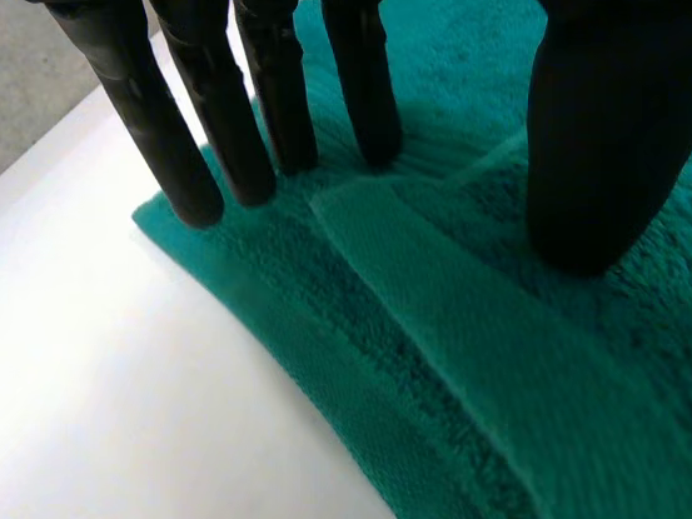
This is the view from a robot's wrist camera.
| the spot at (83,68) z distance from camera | 0.530 m |
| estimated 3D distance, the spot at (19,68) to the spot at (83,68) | 0.059 m |
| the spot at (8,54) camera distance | 0.489 m |
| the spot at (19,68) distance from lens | 0.498 m |
